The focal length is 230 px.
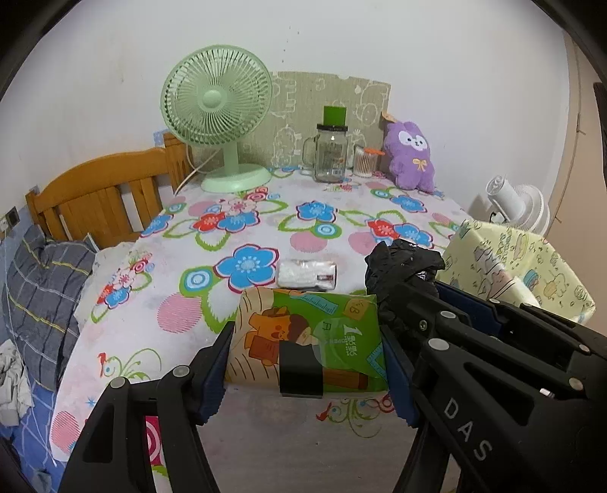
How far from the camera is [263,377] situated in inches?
3.37

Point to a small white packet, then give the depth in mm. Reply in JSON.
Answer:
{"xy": [307, 273], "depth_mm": 198}

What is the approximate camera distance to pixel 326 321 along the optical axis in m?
0.106

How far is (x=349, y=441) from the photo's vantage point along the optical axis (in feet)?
0.455

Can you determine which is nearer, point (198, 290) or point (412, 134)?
point (198, 290)

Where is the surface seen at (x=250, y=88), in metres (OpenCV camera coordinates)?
(-0.099, -0.313, 0.319)

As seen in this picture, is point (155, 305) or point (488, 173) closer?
point (155, 305)

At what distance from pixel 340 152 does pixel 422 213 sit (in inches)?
8.91

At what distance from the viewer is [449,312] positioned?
0.257 feet

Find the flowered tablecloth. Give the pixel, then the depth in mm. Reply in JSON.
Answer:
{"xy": [181, 243], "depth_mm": 325}

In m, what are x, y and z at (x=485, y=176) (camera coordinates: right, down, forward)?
(0.698, -0.346, 0.665)

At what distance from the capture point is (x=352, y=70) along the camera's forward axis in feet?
1.501

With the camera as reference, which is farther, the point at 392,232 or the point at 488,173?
the point at 488,173

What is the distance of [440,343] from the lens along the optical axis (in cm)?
6.1

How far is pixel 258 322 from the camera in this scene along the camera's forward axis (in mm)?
103

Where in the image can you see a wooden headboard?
(102, 193)

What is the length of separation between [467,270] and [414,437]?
0.548ft

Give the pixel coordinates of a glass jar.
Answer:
(330,154)

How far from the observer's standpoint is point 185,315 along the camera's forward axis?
0.224m

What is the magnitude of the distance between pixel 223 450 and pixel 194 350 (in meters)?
0.099

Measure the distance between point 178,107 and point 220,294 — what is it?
360 millimetres

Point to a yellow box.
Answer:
[523,269]

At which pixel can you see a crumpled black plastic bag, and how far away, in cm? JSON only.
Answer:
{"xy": [402, 265], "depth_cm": 13.5}
